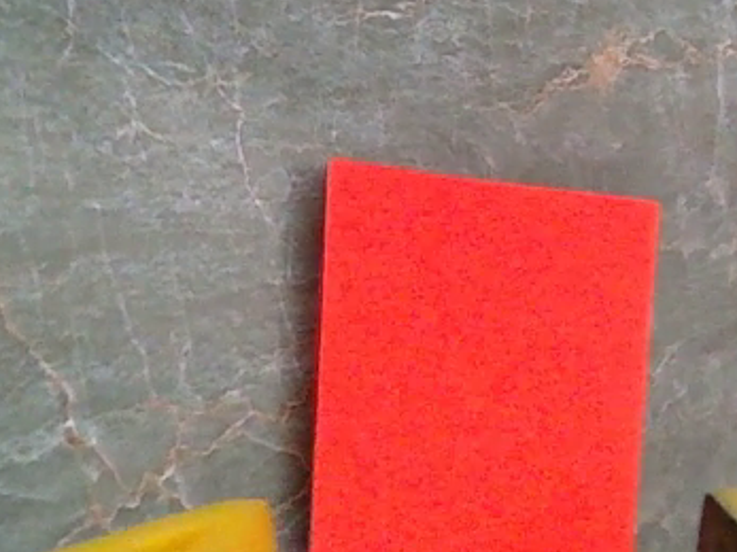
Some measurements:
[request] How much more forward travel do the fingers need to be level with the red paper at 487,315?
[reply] About 77 mm along the axis.
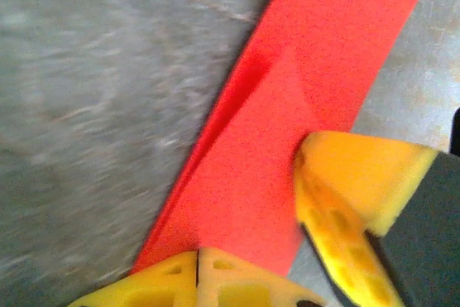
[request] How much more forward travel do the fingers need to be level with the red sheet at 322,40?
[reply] About 45 mm along the axis.
